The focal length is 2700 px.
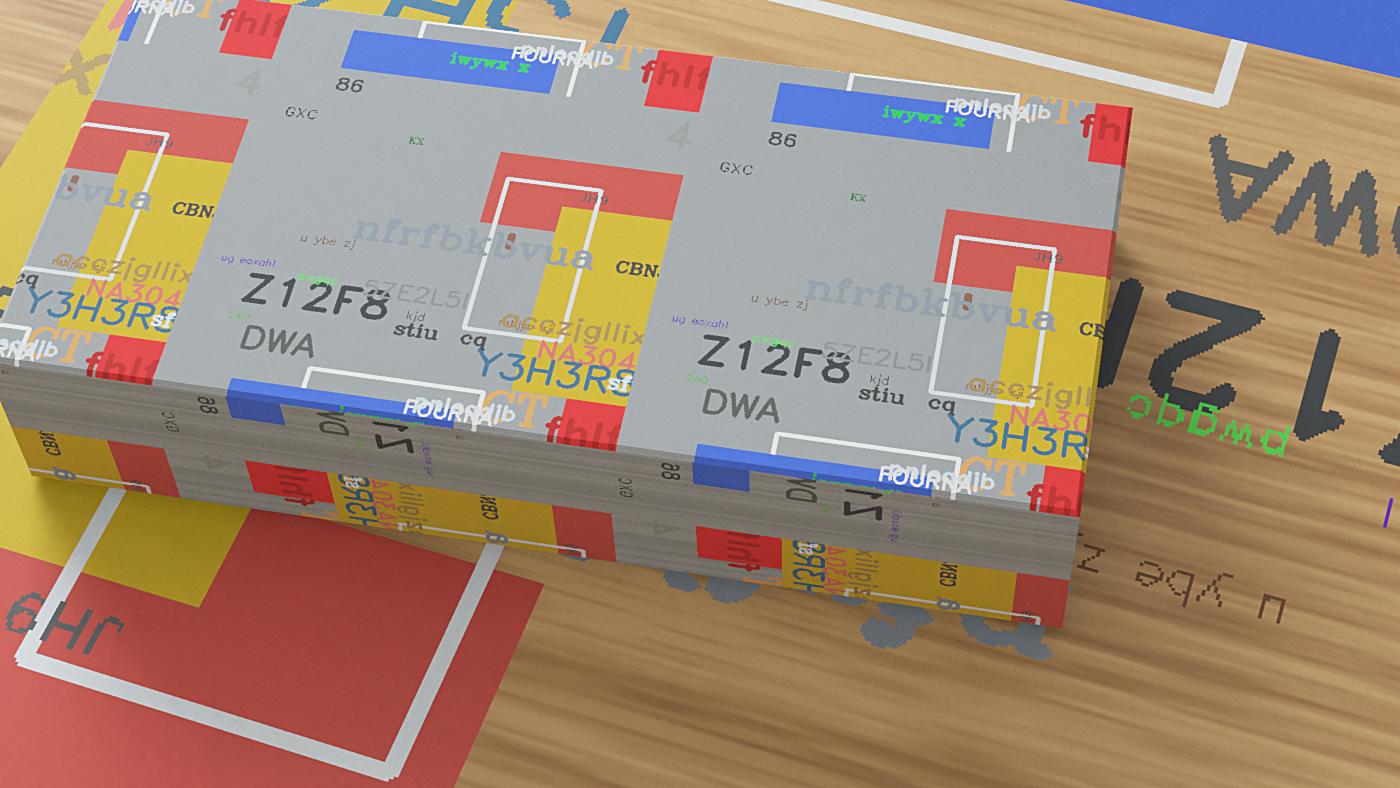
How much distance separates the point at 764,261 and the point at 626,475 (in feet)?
0.144

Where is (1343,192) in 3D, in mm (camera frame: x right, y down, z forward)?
(118, -37, 494)

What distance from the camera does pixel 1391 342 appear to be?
475 mm

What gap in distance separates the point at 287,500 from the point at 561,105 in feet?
0.270

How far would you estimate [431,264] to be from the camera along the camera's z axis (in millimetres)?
446

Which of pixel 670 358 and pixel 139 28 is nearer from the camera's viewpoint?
pixel 670 358

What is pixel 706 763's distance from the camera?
0.431 metres

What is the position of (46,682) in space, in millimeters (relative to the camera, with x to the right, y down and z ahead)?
(-107, 47, 443)

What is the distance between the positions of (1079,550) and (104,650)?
6.42 inches

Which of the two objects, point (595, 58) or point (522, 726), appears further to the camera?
point (595, 58)

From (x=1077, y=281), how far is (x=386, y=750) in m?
0.135

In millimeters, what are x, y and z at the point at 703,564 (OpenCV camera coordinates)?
(1, 28, 448)

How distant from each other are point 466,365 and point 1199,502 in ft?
0.415

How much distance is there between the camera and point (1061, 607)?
17.22 inches

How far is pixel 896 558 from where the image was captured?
435 mm

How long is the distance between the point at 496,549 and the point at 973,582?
81 mm

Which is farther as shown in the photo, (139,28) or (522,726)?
(139,28)

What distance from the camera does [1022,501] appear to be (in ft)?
1.365

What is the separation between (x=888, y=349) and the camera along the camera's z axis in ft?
1.421

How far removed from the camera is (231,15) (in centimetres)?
47.9

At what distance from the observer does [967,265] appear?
0.443 metres
